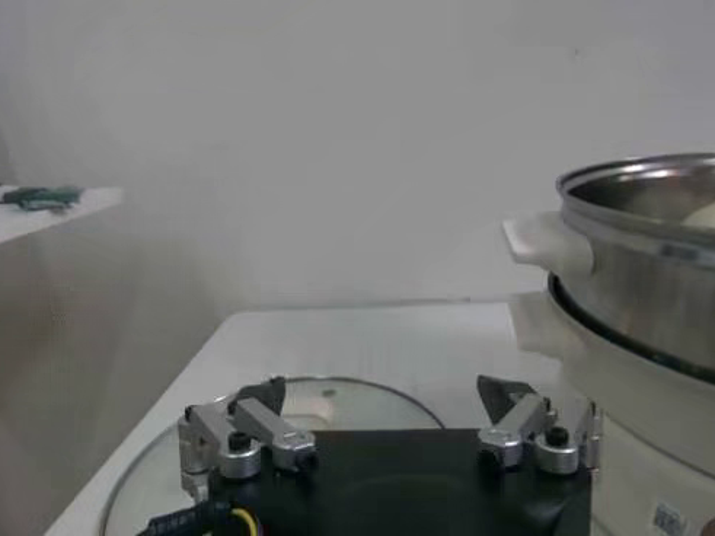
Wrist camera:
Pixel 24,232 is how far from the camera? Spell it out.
forty-four centimetres
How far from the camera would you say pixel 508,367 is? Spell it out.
fifty-two centimetres
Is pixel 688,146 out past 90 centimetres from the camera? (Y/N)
N
